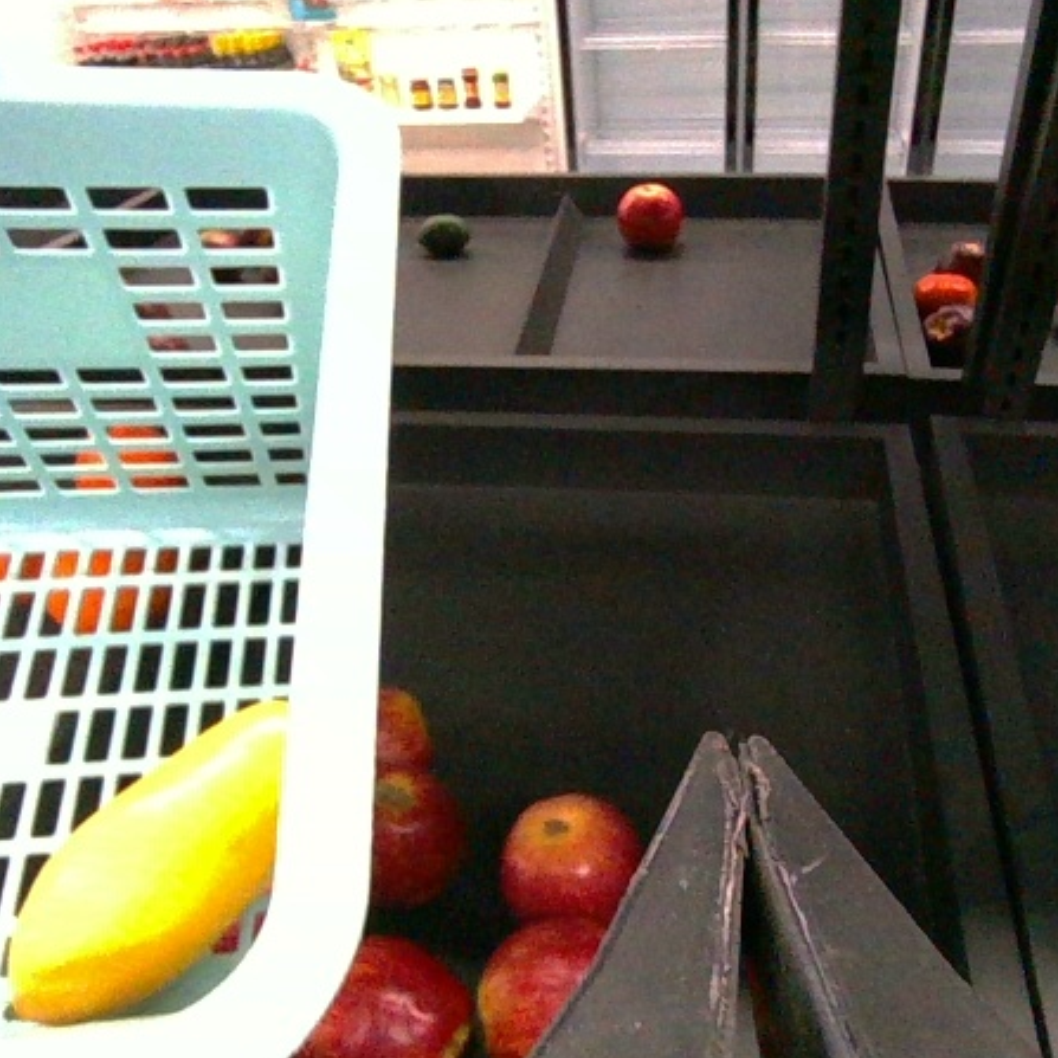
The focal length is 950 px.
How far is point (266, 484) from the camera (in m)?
0.404
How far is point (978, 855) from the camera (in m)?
0.518
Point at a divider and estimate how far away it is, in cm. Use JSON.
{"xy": [976, 763], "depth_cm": 57.4}
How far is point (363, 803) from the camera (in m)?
0.193
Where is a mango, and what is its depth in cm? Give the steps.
Position in the image: (147, 867)
Edge pixels: (106, 805), (219, 940)
Size in pixels = √((219 − 106)² + (940 − 805)²) = 176 px
Physical size ≈ 5.6 cm
Distance from the camera = focal length × physical size ÷ size in pixels = 950 × 5.6 ÷ 176 = 30.2 cm
